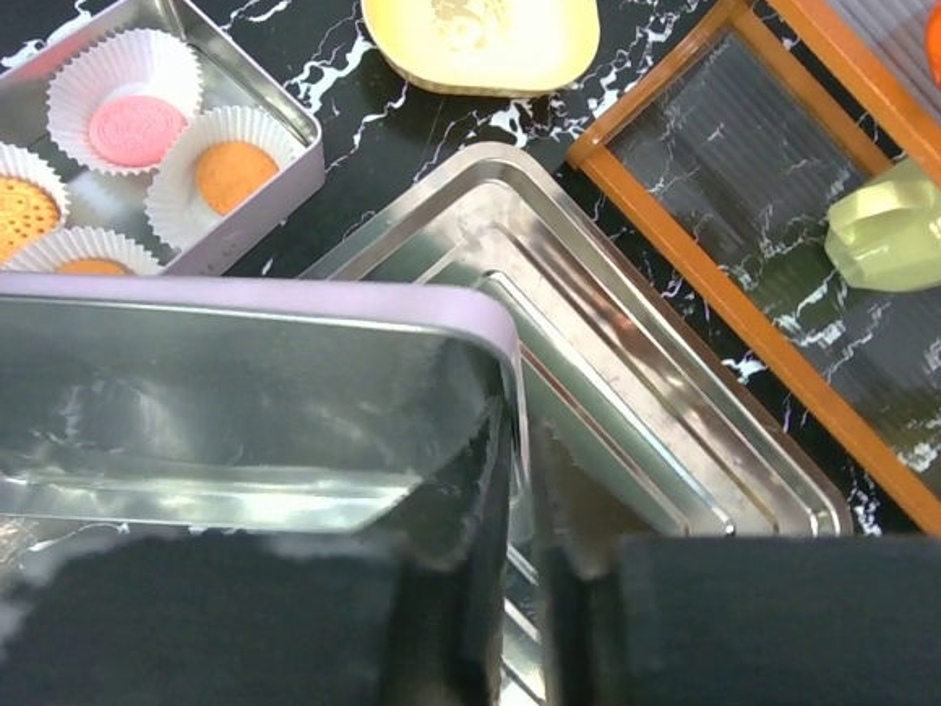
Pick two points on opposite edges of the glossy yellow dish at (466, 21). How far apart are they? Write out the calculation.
True size ~ 14.1 cm
Edges: (367, 22), (597, 22)
Apparent size = 597 - 367 = 230 px
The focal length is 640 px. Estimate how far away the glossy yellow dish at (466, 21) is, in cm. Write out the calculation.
Depth = focal length * true size / apparent size = 640 * 14.1 / 230 = 39.2 cm
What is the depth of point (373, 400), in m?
0.15
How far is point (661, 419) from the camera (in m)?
0.39
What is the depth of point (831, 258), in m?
0.42
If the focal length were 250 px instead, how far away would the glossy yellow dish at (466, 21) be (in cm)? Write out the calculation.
Depth = focal length * true size / apparent size = 250 * 14.1 / 230 = 15.3 cm
